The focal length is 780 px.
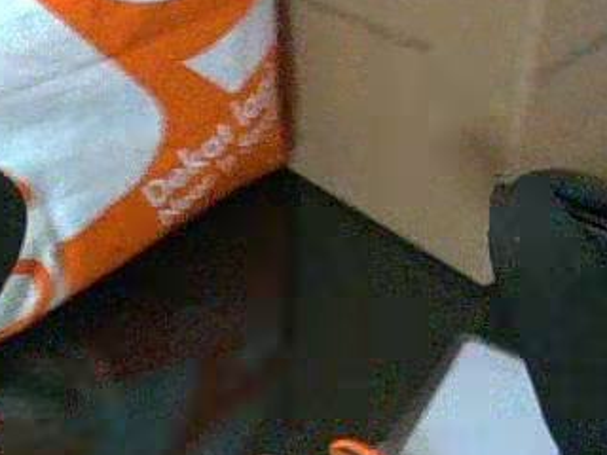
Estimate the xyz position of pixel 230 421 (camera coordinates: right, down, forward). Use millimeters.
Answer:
(-34, 87, 359)

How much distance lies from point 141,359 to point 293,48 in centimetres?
19.0

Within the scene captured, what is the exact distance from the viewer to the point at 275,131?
0.452 metres

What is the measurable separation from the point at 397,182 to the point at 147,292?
0.147m

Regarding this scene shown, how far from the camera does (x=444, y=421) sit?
1.143 ft

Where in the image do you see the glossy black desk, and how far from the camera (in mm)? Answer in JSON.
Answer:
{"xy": [148, 391], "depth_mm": 370}

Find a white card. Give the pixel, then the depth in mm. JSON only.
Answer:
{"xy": [486, 436], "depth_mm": 343}

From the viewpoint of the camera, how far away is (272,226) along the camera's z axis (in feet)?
1.471

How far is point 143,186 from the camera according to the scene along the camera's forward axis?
38.7 centimetres

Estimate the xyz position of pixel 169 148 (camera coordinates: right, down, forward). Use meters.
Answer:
(-0.067, -0.040, 0.385)

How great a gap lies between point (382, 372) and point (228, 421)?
75 millimetres

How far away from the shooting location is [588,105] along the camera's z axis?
0.379 m

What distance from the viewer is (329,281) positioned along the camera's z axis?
41.9cm

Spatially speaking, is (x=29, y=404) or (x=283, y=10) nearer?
(x=29, y=404)

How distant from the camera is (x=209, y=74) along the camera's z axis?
1.237ft

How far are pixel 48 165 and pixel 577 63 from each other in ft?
0.776

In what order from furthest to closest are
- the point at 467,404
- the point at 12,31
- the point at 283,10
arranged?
the point at 283,10 > the point at 467,404 > the point at 12,31

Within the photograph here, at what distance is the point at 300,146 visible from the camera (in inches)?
18.85

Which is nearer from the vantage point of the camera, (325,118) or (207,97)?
(207,97)
